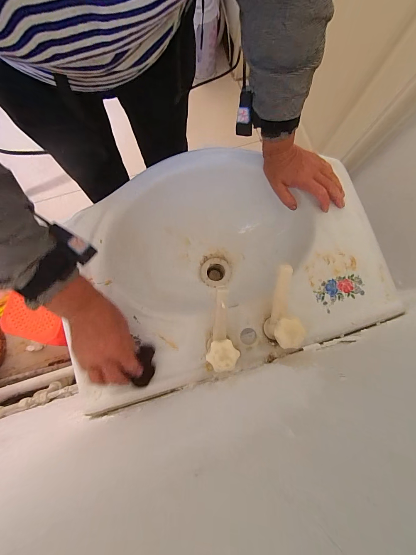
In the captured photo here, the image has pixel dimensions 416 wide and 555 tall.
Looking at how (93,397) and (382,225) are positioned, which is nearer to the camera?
(93,397)

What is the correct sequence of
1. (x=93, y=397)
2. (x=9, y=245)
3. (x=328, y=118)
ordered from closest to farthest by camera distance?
(x=9, y=245) → (x=93, y=397) → (x=328, y=118)

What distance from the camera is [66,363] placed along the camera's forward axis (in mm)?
1074

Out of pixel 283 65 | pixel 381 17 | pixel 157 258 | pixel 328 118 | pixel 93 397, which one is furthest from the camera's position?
pixel 328 118

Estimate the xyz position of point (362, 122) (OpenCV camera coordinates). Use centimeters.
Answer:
(47.4, -47.7, 81.0)

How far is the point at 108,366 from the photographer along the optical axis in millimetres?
379

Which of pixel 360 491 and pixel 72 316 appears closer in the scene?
pixel 72 316

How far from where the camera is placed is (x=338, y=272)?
0.480 meters

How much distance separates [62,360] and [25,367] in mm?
157

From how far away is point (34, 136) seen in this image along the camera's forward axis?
1.517 feet

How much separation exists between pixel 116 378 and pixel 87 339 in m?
0.078

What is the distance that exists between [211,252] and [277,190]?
0.194 m

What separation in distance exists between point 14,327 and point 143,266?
2.184 feet

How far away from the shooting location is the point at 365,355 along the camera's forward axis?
22.07 inches

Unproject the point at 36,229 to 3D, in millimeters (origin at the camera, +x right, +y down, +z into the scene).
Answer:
(-202, -56, 310)

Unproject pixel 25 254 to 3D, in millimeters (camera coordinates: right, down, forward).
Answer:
(-207, -27, 299)

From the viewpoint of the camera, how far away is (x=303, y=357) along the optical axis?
16.61 inches

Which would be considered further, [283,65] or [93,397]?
[93,397]

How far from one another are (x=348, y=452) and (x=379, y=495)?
69 mm

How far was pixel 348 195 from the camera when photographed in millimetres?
510

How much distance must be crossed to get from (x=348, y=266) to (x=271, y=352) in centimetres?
21.3

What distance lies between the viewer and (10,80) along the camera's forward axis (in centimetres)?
41.6

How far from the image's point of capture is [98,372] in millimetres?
389
